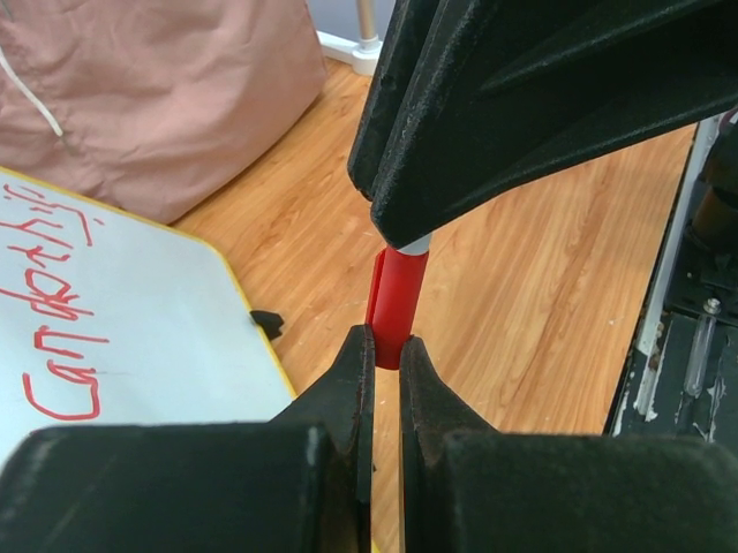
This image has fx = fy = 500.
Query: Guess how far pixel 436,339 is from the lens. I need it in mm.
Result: 432 mm
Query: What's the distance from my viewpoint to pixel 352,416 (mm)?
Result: 83 mm
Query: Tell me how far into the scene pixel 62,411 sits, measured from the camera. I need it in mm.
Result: 242 mm
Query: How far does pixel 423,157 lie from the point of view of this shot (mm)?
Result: 95 mm
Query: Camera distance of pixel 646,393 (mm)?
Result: 378 mm
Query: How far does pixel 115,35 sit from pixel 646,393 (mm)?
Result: 532 mm
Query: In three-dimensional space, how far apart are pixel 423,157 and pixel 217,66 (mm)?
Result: 462 mm
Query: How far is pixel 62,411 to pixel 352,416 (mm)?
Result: 218 mm
